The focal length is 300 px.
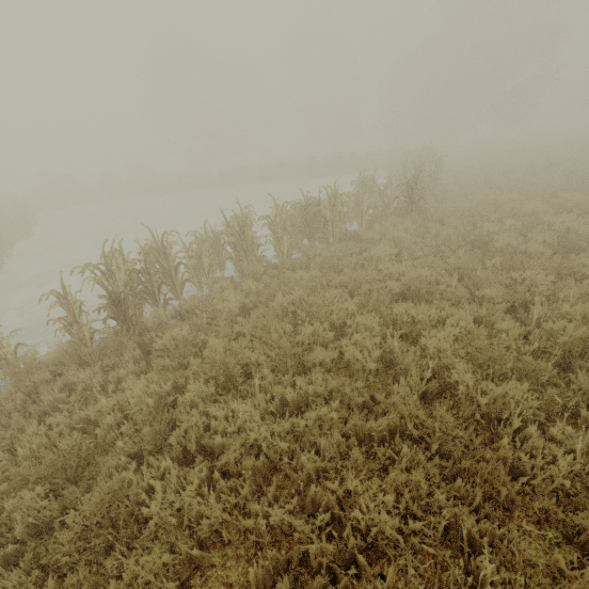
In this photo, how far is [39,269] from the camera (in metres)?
13.2

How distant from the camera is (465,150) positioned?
28853 mm

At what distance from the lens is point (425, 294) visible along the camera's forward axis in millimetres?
5942

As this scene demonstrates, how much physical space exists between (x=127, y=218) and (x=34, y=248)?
640 centimetres

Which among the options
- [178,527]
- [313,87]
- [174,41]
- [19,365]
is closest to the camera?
[178,527]

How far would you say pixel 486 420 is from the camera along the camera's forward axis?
3604mm

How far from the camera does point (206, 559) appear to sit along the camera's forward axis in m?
2.70

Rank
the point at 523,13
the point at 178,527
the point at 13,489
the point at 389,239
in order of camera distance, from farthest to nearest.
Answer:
the point at 523,13, the point at 389,239, the point at 13,489, the point at 178,527

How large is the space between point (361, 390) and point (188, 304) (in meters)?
4.47

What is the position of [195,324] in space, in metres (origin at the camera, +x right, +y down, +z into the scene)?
(-2.14, 0.64, 6.49)

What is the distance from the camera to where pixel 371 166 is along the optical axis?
2746cm

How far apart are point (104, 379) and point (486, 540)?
199 inches

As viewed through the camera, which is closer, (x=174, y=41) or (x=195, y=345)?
(x=195, y=345)

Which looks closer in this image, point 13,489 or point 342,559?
point 342,559

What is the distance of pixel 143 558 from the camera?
232cm

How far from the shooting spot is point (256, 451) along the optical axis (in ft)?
11.4

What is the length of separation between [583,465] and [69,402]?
6757 mm

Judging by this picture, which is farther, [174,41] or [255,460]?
[174,41]

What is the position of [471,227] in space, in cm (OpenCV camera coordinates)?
(539, -204, 917)
